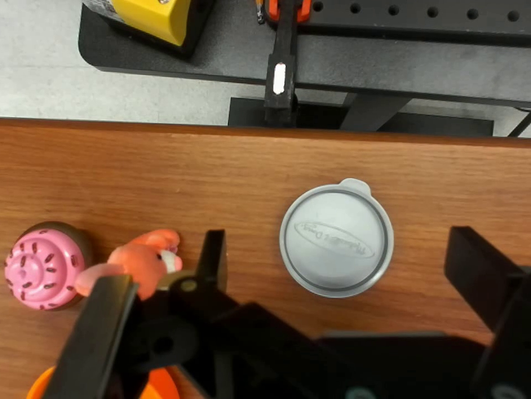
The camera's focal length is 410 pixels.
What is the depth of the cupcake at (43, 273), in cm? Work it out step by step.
True size: about 4.9 cm
Edge pixels: (31, 308), (63, 223)
Apparent size = sqrt((63 - 31)^2 + (308 - 223)^2) = 91 px
Depth = focal length * true size / apparent size = 410 * 4.9 / 91 = 22.1 cm
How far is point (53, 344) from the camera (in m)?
0.267
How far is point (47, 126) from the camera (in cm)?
27.3
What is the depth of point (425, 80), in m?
0.293
